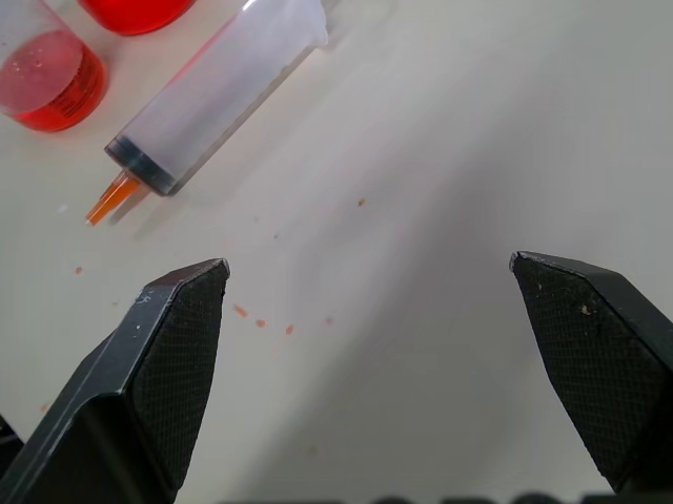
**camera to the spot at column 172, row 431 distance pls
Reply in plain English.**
Looking through the camera, the spot at column 172, row 431 is about 2.6 in away.

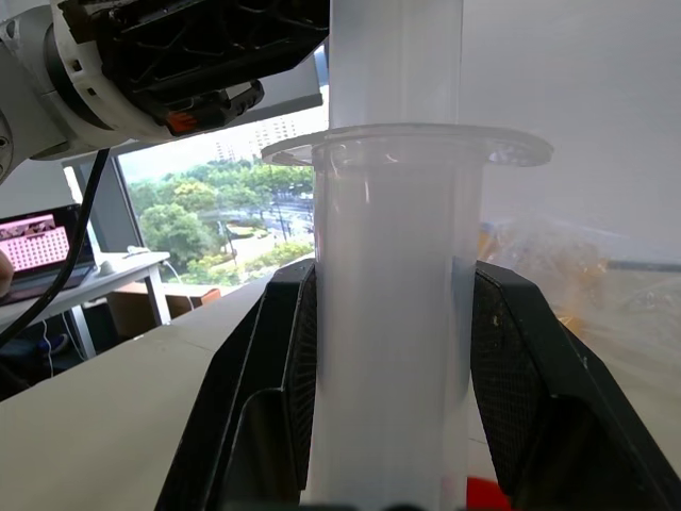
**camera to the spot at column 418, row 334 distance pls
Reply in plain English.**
Looking through the camera, the spot at column 418, row 334 is about 3.2 in away.

